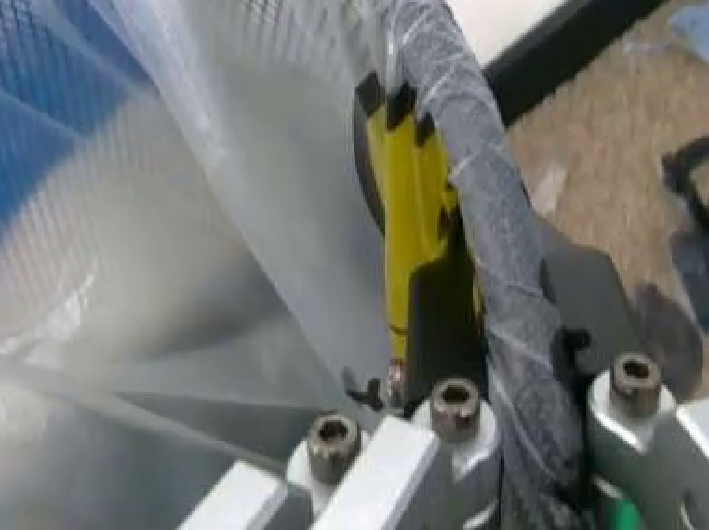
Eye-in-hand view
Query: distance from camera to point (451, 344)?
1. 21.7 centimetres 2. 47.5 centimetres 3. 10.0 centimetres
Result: 3.
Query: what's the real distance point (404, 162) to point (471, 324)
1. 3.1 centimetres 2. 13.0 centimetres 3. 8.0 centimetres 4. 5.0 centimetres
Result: 1.
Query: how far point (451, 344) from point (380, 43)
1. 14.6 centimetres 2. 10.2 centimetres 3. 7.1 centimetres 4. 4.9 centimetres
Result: 4.
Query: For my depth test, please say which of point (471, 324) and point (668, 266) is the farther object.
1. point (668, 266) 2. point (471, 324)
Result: 1.
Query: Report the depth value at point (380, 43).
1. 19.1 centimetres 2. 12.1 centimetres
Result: 2.
